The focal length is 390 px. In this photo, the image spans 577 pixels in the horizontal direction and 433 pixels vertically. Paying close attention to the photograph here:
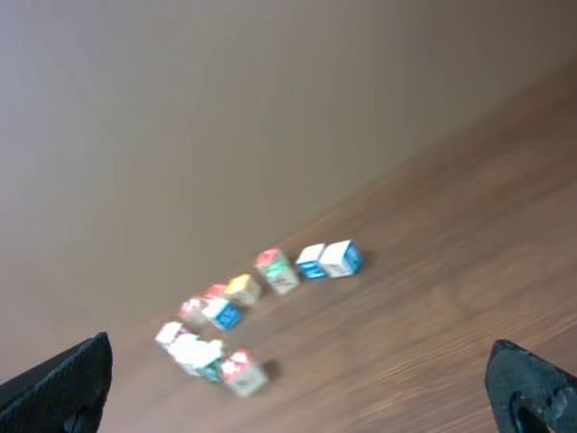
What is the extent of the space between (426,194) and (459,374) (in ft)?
0.88

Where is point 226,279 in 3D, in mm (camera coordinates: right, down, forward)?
(-104, 107, 663)

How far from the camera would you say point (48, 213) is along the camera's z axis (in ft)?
2.05

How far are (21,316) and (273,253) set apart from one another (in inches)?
19.83

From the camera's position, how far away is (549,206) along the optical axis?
1.136ft

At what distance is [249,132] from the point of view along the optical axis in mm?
580

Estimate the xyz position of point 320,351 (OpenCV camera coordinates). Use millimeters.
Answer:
(31, 131, 378)

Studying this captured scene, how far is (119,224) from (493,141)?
1.865 ft

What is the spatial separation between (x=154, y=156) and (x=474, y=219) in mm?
449

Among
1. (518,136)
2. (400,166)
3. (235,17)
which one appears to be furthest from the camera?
(400,166)

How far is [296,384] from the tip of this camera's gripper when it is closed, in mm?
294

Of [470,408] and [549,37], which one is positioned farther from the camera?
[549,37]

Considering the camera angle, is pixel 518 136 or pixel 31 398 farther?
pixel 518 136

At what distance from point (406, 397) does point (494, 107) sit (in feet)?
1.54

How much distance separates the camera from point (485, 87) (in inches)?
22.04

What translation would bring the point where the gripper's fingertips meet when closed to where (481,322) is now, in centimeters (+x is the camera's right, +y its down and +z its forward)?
(14.6, 4.7, 19.9)

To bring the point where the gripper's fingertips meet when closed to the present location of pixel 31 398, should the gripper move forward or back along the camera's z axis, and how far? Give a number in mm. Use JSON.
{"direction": "back", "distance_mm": 26}

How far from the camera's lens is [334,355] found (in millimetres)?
362

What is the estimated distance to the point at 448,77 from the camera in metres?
0.55

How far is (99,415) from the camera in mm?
92

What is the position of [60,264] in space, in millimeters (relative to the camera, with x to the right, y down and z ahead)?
(-384, 80, 666)

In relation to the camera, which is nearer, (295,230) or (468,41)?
(468,41)

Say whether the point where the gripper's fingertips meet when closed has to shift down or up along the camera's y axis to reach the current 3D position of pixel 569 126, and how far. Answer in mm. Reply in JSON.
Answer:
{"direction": "up", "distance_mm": 135}

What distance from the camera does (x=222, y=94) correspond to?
555 millimetres

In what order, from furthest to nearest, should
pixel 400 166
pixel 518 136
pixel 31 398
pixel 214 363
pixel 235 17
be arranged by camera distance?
pixel 400 166 → pixel 235 17 → pixel 518 136 → pixel 214 363 → pixel 31 398

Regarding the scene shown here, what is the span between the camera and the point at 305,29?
0.52 metres

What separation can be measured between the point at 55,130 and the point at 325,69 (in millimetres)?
397
